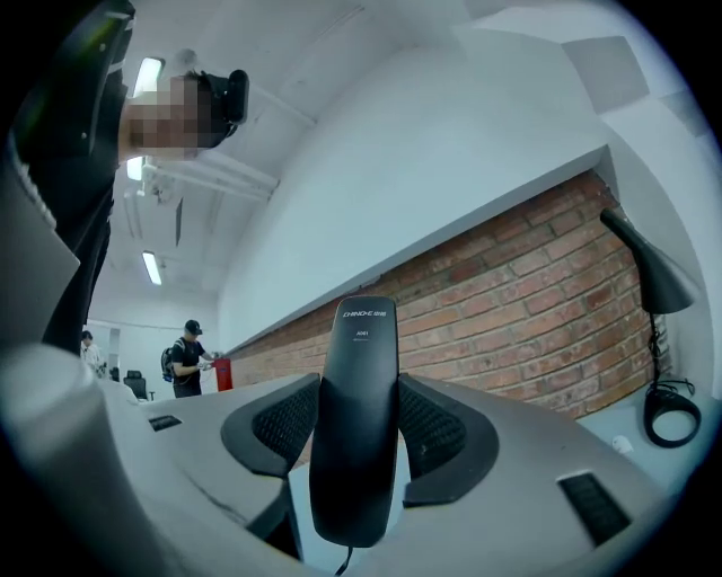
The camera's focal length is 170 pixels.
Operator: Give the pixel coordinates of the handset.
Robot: (354, 418)
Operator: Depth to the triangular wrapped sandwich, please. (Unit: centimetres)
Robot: Not in view
